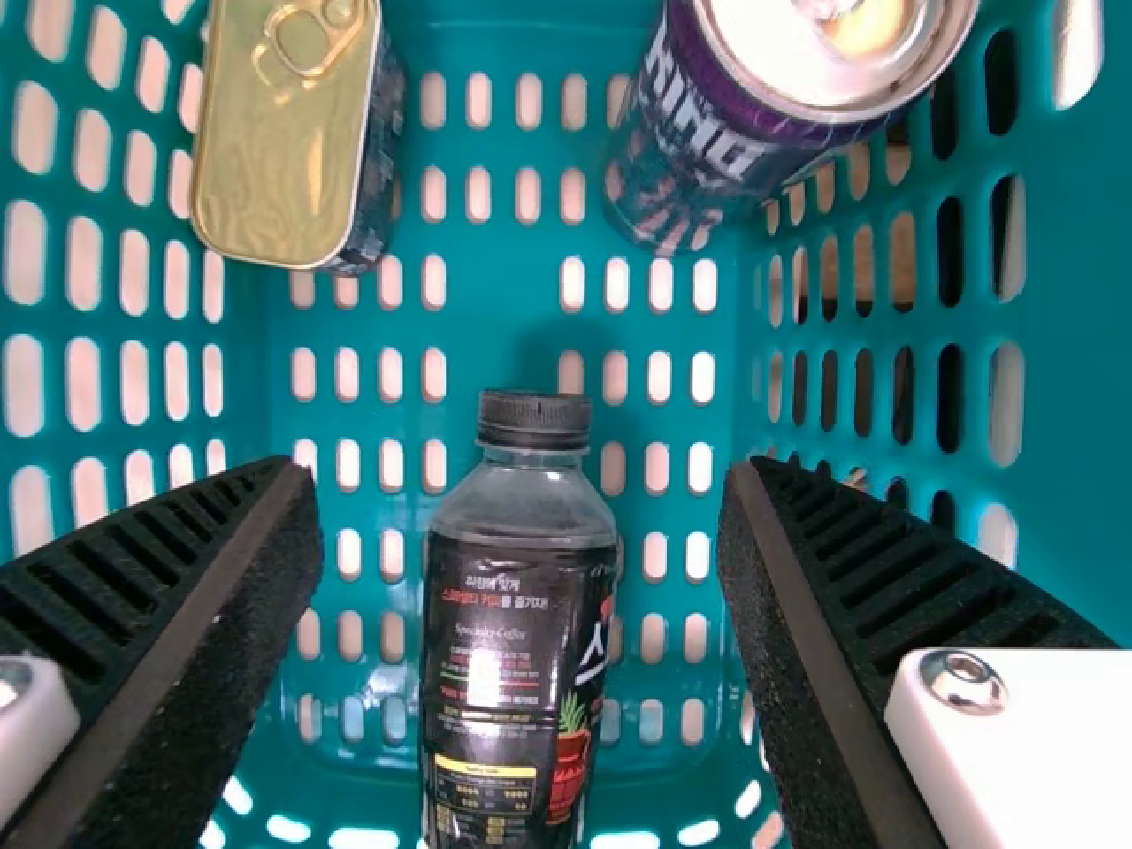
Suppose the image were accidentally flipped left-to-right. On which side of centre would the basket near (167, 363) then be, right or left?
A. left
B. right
B

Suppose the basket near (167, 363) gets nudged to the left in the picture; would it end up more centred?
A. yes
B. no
B

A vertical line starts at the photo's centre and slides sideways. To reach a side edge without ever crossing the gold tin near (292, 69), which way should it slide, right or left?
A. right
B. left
A

